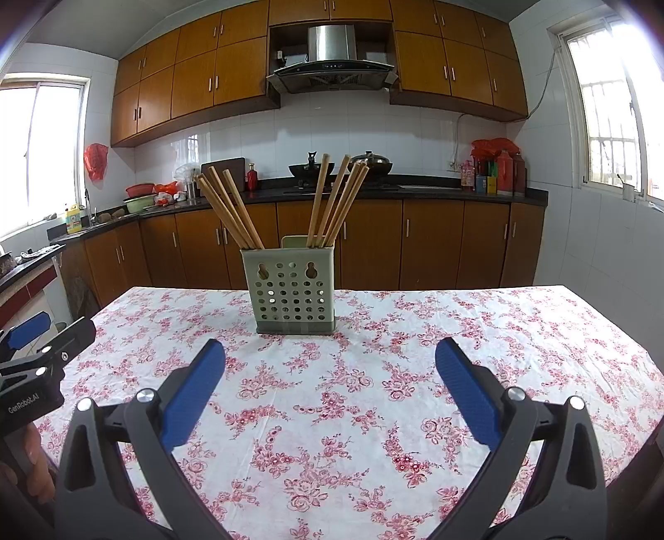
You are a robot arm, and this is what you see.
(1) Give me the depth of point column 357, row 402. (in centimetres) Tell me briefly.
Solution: Roughly 25.8 cm.
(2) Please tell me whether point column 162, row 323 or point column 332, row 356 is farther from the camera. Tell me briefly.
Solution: I'd go with point column 162, row 323.
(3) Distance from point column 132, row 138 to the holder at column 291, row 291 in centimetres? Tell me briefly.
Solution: 238.6 cm or so.
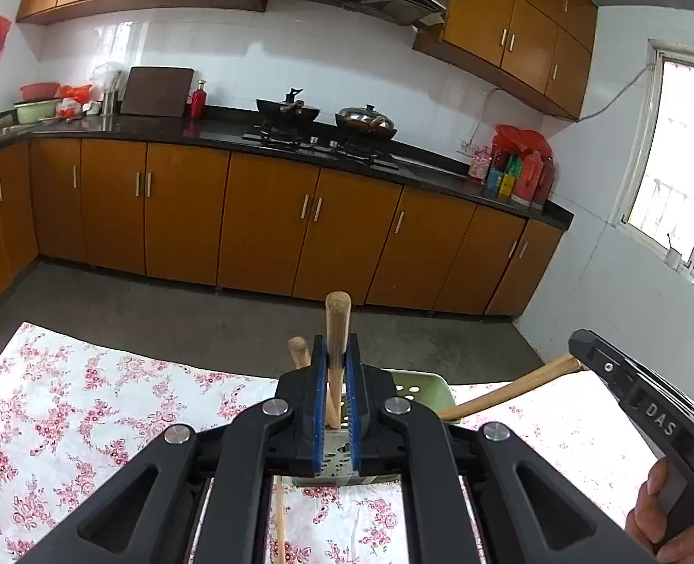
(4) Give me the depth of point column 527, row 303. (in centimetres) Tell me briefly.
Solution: Roughly 190.5 cm.
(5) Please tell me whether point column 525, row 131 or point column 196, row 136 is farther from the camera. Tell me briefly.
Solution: I'd go with point column 525, row 131.
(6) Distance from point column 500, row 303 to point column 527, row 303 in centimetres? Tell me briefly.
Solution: 26.8 cm or so.
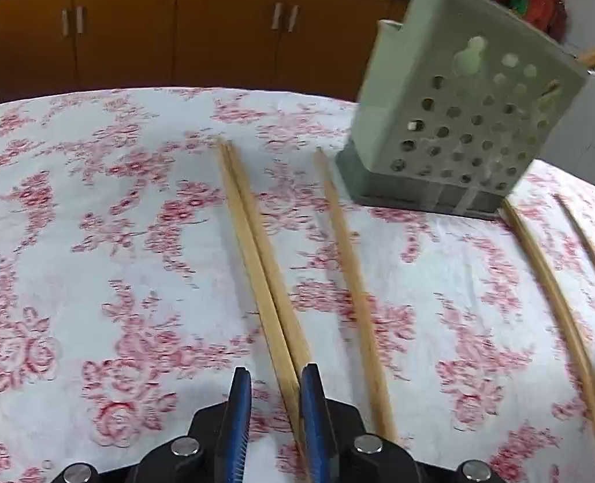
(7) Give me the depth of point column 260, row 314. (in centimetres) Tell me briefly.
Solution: Roughly 14.5 cm.
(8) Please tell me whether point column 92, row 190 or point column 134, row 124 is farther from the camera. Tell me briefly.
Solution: I'd go with point column 134, row 124.
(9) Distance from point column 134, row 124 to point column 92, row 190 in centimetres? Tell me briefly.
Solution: 7.4 cm or so.
